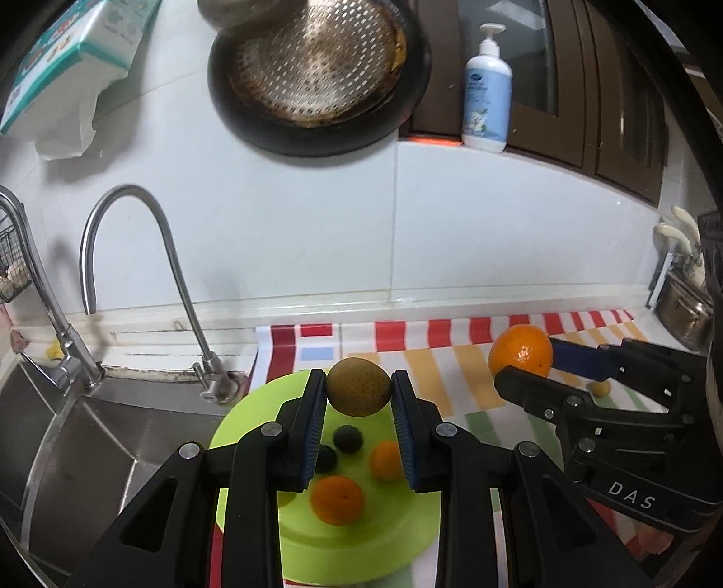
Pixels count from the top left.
Quick one: depth of the surface at column 177, row 282? Measure in millimeters.
~218 mm
The surface at column 555, row 222 is how far from the camera? Measure in millimeters.
~319 mm
distance from camera to the surface at column 343, row 111? Measure in millimeters.
~204 mm
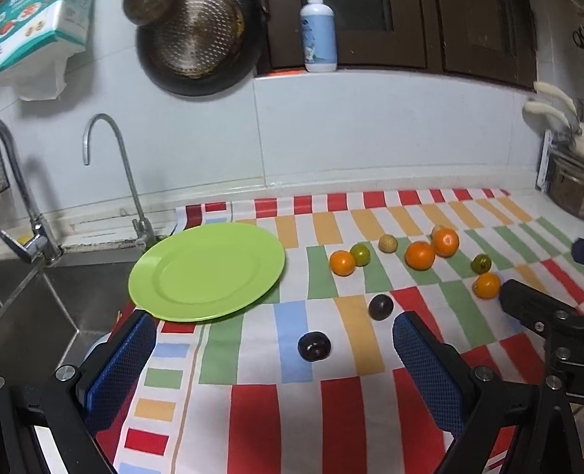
Quick one: depth of the surface at column 201, row 14? Measure in millimeters.
~333 mm
The surface at column 336, row 386 is how far from the camera? Measure in millimeters.
~231 mm
distance from camera to the surface at column 426, row 57? Measure in millimeters.
~488 mm
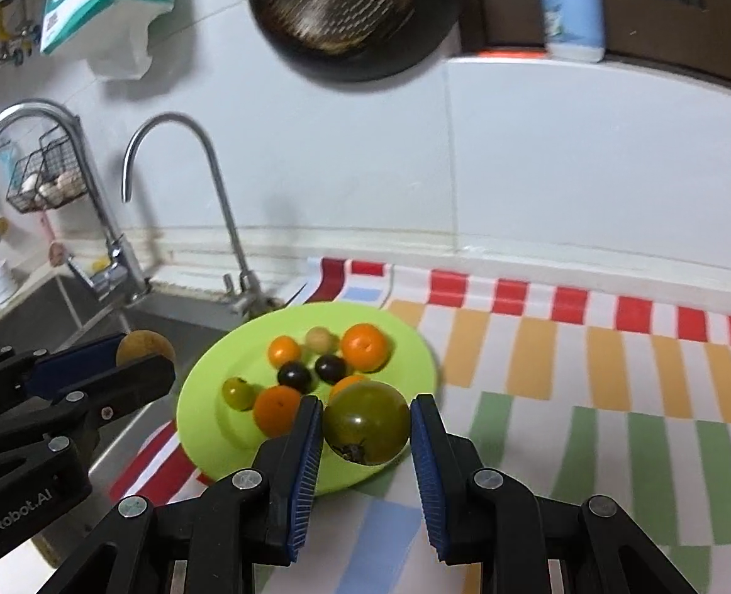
Quick one: depth of the surface at column 518, row 191? Measure in millimeters.
~354 mm
The surface at column 448, row 222 is how far from the camera? Measure in millimeters.
~404 mm
distance from camera to the surface at column 363, row 393? Measure in millimeters.
~118 mm
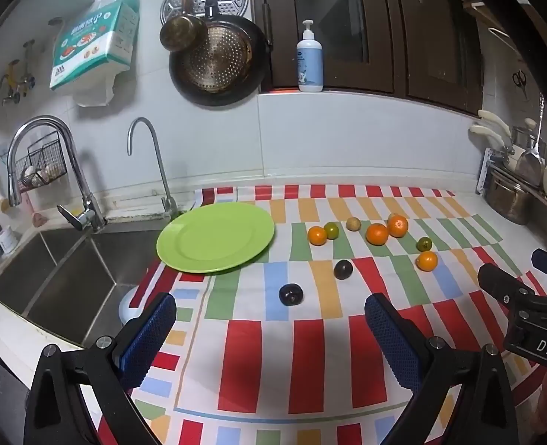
Quick one: depth of the surface at column 209, row 168? Measure in millimeters.
~554 mm
The surface at column 113, row 314 is how far from the camera? Measure in millimeters.
~490 mm
distance from camera to the surface at column 387, row 281? Measure in millimeters.
~297 mm
